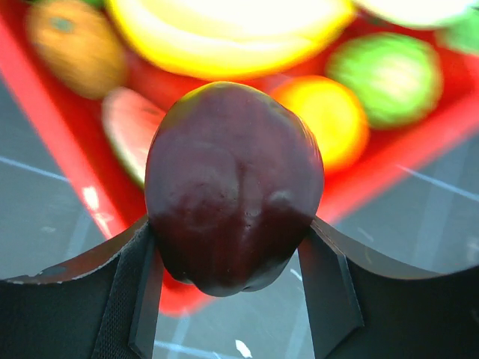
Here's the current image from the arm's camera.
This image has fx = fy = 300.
The dark red fruit has a depth from the camera of 9.8 cm.
A straight line from the dark red fruit at column 233, row 182 to the orange at column 326, row 105 would be 13.9 cm long.
A grasp on the dark red fruit requires a jaw opening of about 6.7 cm.
Along the camera's viewing axis, the orange at column 326, row 105 is 20.9 cm out.
